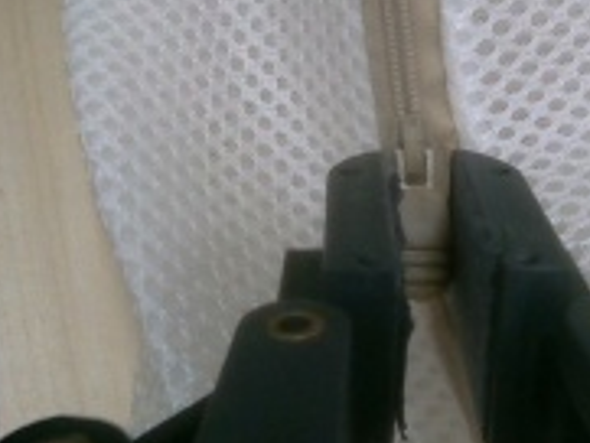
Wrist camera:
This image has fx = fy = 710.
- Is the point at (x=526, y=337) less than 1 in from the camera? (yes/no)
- no
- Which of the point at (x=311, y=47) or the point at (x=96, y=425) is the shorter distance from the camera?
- The point at (x=96, y=425) is closest.
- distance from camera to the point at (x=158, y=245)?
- 5.5 in from the camera.
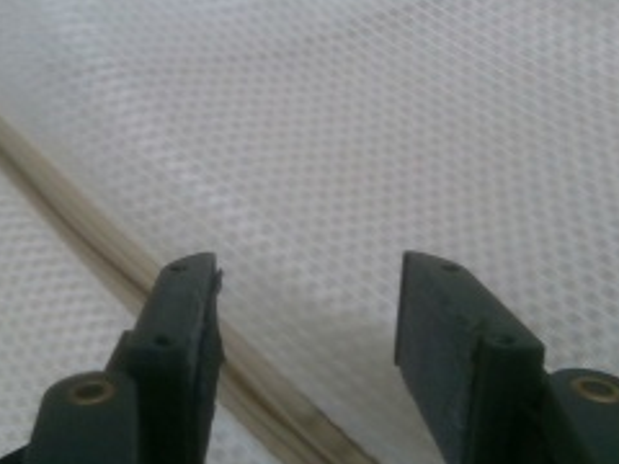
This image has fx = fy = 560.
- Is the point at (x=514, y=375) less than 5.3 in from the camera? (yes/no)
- yes
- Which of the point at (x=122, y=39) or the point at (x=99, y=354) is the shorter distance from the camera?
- The point at (x=99, y=354) is closest.
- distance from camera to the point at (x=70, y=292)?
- 6.6 in from the camera.
